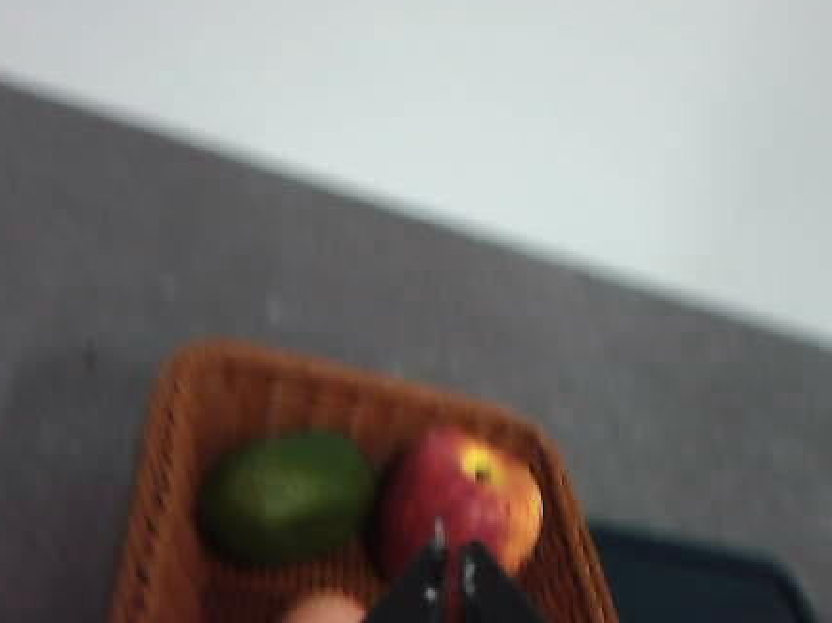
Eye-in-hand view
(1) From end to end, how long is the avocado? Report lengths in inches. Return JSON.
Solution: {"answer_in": 2.9}
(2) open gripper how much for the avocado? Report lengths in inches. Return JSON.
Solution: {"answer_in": 2.0}
